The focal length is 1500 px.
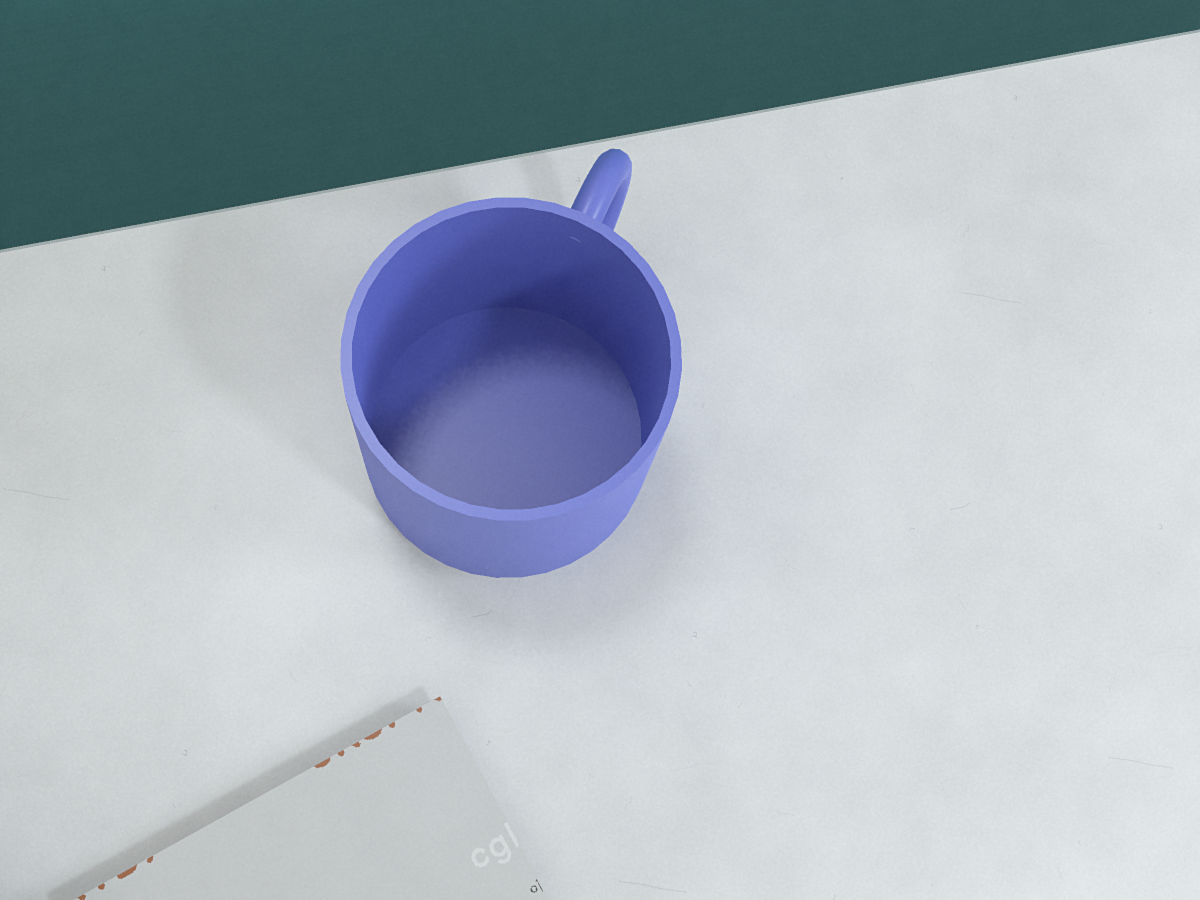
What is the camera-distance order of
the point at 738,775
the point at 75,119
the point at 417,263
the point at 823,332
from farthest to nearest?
the point at 75,119 → the point at 823,332 → the point at 738,775 → the point at 417,263

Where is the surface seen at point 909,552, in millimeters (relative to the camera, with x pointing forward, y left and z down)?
(481, -99, 33)

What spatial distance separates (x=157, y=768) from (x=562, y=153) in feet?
0.777

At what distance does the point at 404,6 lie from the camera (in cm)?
104.8

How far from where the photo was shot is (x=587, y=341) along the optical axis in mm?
487

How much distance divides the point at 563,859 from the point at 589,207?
19.2 centimetres

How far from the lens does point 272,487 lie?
47.0 centimetres

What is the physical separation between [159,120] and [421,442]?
0.739m

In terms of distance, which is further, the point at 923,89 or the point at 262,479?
the point at 923,89

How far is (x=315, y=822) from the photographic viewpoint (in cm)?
43.6

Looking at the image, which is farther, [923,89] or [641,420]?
[923,89]

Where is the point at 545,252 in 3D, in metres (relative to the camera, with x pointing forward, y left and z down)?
(0.441, 0.016, -0.058)

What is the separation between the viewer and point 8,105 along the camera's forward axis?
3.443 feet

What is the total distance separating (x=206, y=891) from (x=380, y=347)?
165mm

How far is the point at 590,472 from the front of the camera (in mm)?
475

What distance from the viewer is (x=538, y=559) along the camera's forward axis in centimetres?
44.5

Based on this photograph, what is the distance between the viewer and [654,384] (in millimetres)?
443
